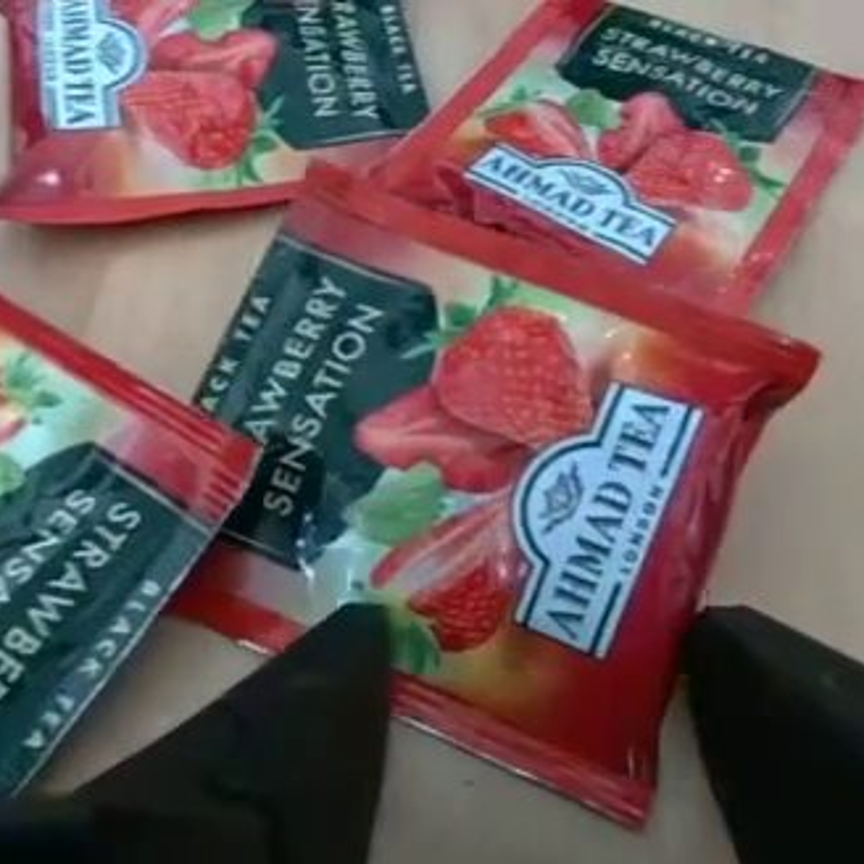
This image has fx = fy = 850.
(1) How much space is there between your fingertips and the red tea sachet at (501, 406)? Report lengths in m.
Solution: About 0.031 m.
